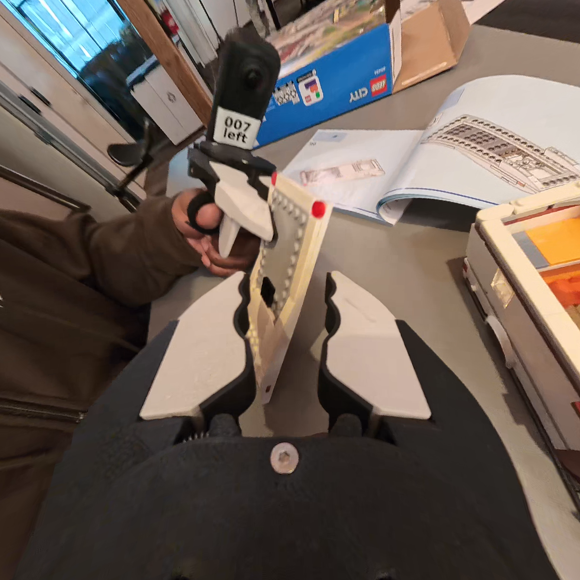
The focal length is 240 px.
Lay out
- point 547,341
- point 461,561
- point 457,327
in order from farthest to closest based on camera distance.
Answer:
point 457,327 → point 547,341 → point 461,561

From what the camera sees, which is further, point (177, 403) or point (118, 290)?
point (118, 290)

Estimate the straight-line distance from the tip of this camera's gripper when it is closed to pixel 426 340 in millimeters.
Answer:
115

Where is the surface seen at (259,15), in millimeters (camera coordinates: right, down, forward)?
(-410, -3641, 3225)

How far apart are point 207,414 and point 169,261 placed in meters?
0.299

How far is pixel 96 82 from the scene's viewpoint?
3.309m

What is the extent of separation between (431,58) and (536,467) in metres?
0.458

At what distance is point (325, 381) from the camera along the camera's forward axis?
7.2 cm

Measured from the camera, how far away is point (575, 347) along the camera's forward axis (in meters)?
0.092

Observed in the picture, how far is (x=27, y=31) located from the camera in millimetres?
2438

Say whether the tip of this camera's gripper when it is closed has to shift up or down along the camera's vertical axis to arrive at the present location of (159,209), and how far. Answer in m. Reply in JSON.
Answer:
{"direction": "up", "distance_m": 0.089}

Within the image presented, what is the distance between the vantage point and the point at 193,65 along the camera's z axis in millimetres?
3003

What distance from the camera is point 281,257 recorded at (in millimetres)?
149

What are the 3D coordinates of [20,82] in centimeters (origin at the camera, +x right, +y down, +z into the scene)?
(-236.4, -182.0, 213.8)

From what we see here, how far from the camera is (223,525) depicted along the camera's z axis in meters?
0.041

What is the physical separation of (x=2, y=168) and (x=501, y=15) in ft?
3.097

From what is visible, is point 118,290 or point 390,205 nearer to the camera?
point 390,205

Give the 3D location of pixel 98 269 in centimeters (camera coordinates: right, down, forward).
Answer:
(-27.3, -3.0, 34.7)

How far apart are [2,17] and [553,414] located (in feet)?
14.384

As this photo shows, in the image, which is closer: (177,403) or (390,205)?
(177,403)

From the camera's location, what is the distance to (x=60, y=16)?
3.132m

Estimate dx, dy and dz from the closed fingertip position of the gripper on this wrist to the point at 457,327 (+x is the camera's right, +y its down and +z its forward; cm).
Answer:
(12.0, 3.5, 2.8)

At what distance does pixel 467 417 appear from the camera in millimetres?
61

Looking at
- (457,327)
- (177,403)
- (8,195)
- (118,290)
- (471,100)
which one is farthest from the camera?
(8,195)

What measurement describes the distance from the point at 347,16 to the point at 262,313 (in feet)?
1.400

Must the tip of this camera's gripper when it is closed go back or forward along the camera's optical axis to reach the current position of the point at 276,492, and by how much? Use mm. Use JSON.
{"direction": "back", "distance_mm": 99}

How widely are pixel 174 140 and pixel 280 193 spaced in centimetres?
405.5
